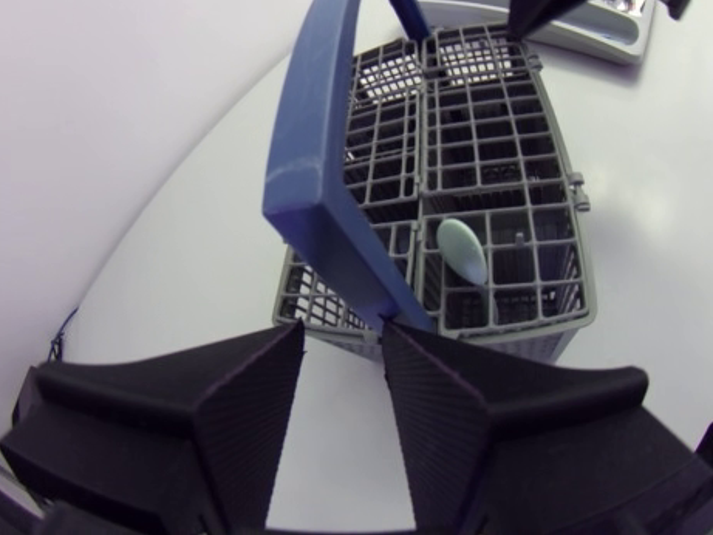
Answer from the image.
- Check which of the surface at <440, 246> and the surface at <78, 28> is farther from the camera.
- The surface at <78, 28>.
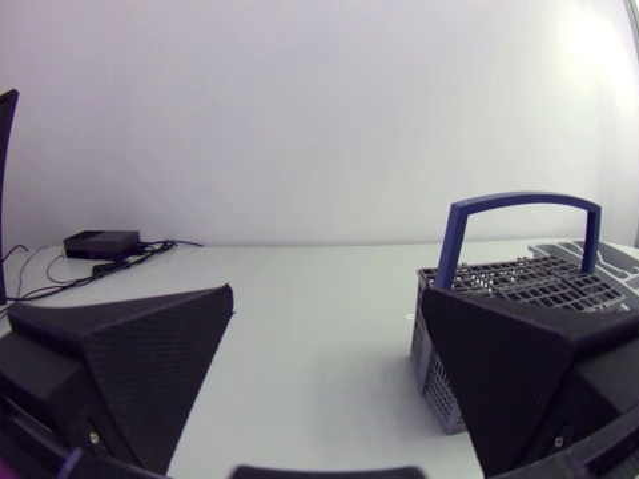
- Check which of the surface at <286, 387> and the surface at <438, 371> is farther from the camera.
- The surface at <286, 387>.
